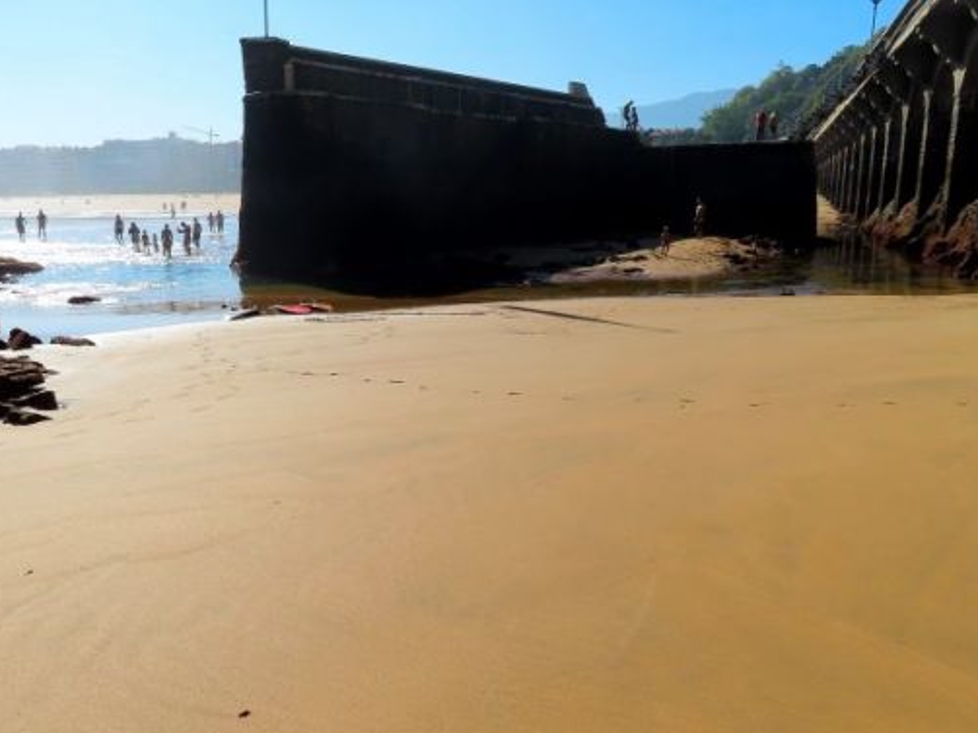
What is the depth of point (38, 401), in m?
5.193
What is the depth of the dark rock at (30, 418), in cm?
473.8
